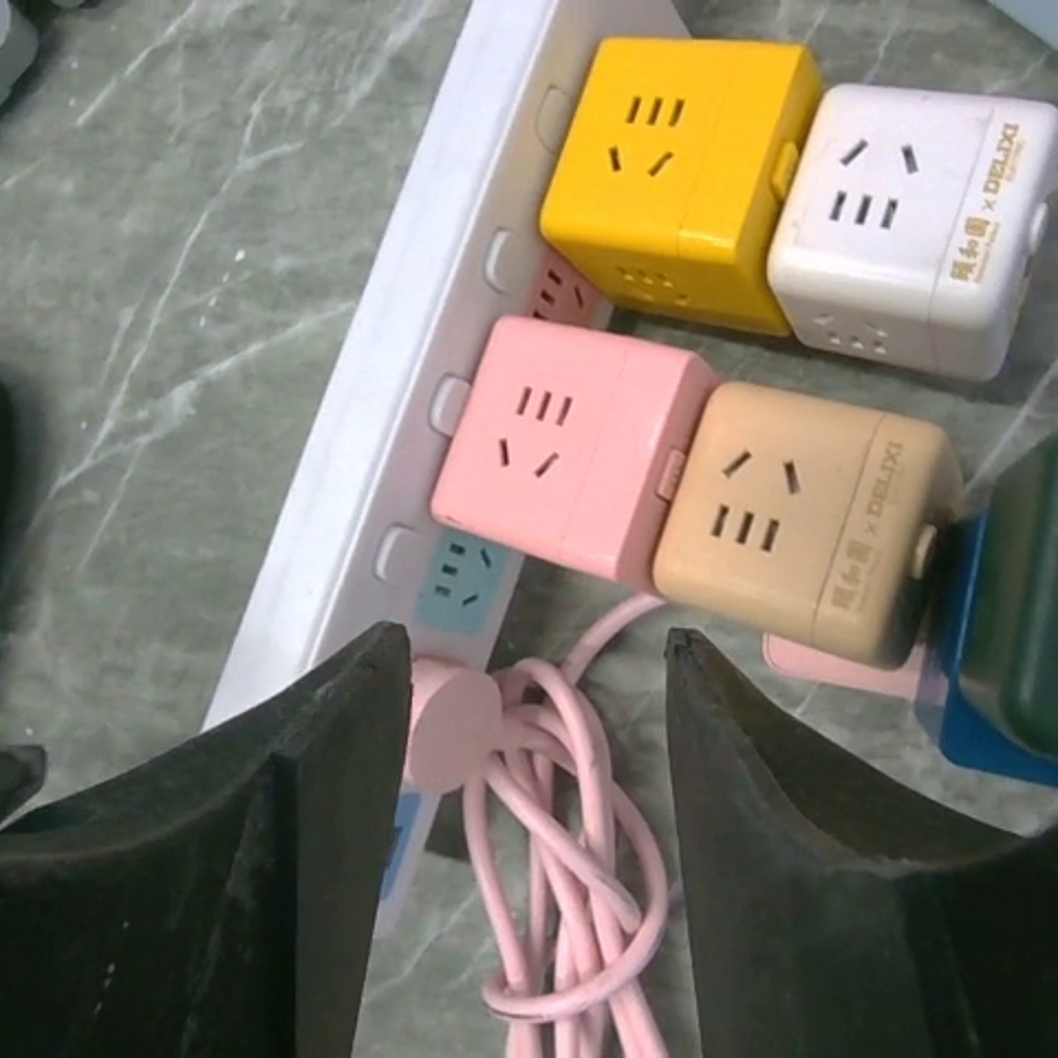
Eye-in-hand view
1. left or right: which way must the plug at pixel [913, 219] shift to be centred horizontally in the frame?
left
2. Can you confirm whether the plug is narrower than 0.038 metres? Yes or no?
No
